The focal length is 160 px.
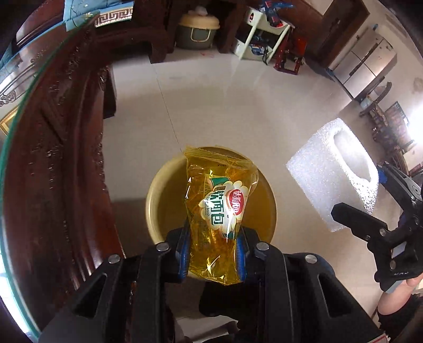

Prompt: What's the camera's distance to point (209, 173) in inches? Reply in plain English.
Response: Point (209, 173) sits about 5 inches away.

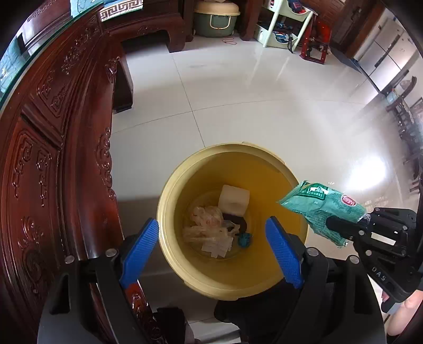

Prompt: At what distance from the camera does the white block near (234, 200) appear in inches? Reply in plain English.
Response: Somewhere near 18 inches.

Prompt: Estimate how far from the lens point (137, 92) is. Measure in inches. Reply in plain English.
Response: 26 inches or so.

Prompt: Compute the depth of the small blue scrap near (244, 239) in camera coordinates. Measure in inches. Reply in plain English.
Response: Looks like 18 inches.

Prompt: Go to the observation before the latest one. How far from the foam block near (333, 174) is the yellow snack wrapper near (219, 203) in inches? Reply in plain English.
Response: Looks like 3 inches.

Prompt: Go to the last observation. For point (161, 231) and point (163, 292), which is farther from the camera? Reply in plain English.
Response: Point (163, 292) is farther.

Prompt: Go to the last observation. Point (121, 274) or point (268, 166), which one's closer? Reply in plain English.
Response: Point (121, 274), it seems.

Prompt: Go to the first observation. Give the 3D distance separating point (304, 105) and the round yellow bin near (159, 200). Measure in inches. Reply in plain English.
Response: Best guess: 53 inches.

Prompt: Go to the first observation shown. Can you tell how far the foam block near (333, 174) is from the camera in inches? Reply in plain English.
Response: Roughly 4 inches.

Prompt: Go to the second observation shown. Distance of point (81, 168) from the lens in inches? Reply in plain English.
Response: It's roughly 7 inches from the lens.

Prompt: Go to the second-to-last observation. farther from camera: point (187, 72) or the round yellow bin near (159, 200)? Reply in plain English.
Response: Point (187, 72) lies farther out.

